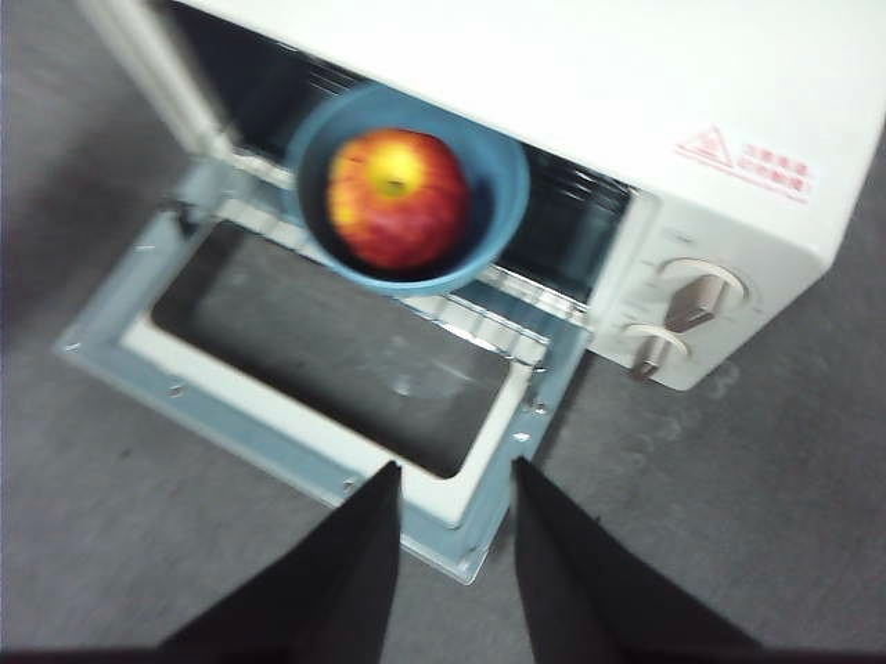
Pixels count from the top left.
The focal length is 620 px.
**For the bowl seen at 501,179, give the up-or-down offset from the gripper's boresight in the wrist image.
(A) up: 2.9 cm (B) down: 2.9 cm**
(A)

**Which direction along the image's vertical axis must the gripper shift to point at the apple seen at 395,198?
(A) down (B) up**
(B)

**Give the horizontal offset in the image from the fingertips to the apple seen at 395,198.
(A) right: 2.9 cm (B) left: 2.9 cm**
(B)

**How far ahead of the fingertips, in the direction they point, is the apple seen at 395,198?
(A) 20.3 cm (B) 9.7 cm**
(A)

